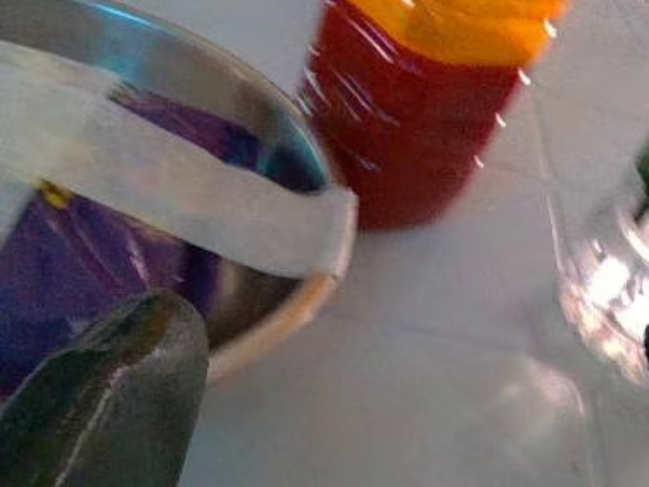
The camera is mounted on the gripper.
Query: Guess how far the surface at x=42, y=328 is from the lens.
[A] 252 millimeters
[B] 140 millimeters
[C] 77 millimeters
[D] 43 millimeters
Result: B
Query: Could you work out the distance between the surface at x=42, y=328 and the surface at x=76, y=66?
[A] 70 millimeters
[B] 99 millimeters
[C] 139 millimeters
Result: B
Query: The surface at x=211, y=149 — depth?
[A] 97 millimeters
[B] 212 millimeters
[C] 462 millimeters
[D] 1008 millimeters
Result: B
